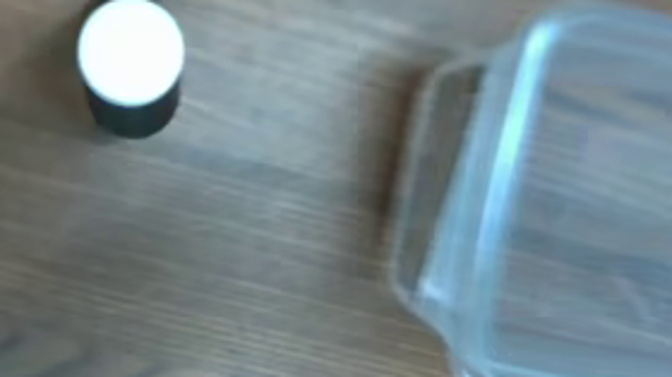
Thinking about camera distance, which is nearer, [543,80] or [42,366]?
[42,366]

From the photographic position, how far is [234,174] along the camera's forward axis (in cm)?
32.5

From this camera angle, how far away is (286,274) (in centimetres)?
33.5

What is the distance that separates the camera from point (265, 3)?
0.323 meters

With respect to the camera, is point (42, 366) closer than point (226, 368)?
Yes

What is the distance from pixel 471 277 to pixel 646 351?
0.168 meters

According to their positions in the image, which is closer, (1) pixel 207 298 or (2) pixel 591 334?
(1) pixel 207 298

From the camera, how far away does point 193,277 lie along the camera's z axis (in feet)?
1.063

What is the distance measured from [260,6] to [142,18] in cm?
12.3

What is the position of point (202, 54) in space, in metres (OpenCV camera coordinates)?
(-0.056, -0.056, 0.317)

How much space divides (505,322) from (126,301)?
0.547 ft

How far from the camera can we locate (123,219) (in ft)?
1.031

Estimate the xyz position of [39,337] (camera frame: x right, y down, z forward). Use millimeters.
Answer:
(-122, 61, 309)

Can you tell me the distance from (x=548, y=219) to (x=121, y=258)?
7.40 inches

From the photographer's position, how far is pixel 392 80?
0.340 meters

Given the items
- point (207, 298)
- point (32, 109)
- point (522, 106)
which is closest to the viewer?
point (522, 106)

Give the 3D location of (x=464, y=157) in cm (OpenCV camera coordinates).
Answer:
(4.2, -1.1, 27.6)

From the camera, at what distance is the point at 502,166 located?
0.817ft

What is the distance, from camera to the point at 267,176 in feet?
1.080

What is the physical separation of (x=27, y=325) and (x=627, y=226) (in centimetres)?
26.6

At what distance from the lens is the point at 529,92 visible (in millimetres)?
250

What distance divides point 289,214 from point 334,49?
0.073m

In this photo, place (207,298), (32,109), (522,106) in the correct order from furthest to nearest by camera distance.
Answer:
1. (207,298)
2. (32,109)
3. (522,106)
